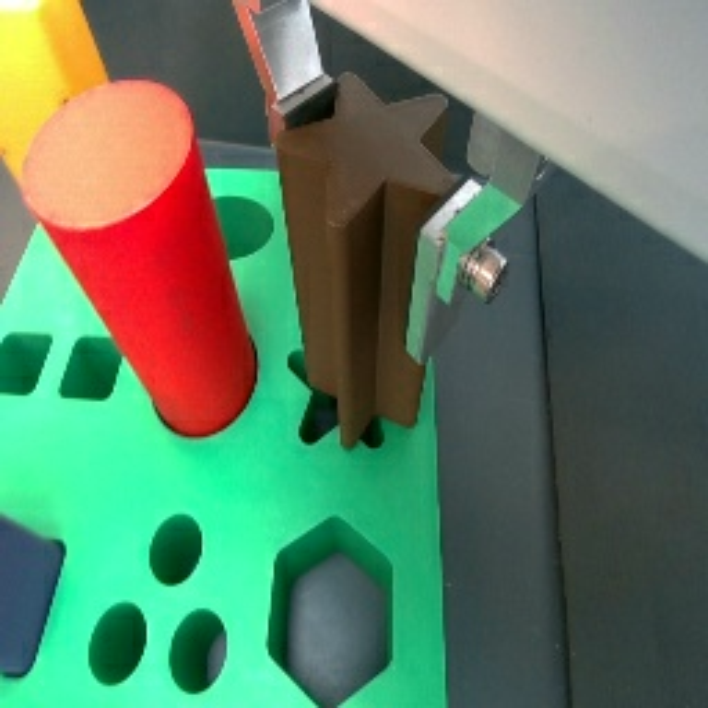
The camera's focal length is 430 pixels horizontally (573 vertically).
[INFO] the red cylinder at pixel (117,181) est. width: 5cm
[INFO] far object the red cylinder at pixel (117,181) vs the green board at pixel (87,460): the green board
